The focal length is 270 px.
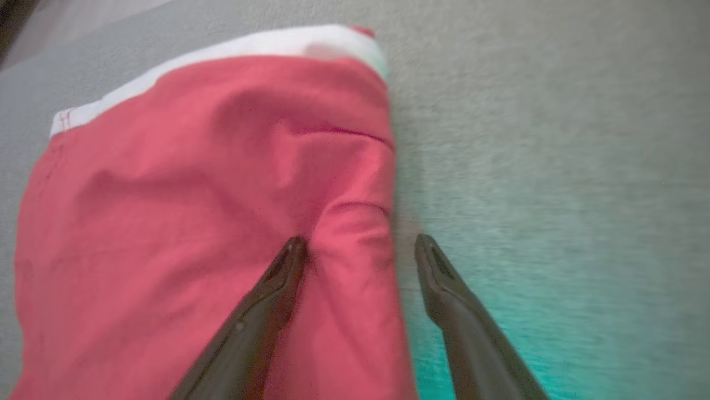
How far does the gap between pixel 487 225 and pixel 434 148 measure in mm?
37

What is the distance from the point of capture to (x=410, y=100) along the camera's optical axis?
0.398 feet

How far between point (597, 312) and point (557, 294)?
0.012 m

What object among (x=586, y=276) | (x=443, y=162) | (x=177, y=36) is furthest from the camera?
(x=177, y=36)

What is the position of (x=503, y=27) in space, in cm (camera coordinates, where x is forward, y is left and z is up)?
(12.1, -6.8, 8.9)

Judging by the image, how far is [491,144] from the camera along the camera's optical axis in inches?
4.16

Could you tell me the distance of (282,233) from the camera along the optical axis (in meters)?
0.102

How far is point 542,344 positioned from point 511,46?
12.0cm

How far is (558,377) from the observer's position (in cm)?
8.1

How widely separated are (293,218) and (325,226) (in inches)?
0.52

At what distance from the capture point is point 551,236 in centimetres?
9.1

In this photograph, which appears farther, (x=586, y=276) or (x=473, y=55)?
(x=473, y=55)

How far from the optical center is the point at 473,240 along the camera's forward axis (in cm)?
9.8

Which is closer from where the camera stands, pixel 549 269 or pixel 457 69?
pixel 549 269

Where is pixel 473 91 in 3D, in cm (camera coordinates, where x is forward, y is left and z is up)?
(11.5, -5.0, 5.5)

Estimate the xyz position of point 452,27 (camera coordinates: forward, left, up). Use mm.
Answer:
(128, -46, 93)

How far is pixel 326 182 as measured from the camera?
0.099 metres

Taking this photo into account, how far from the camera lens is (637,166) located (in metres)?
0.090

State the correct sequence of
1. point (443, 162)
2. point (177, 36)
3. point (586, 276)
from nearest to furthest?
point (586, 276) → point (443, 162) → point (177, 36)

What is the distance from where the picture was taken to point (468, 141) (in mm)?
108

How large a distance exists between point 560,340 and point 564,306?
10mm

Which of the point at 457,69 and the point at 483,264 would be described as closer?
the point at 483,264

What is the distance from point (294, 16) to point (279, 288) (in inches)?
6.73
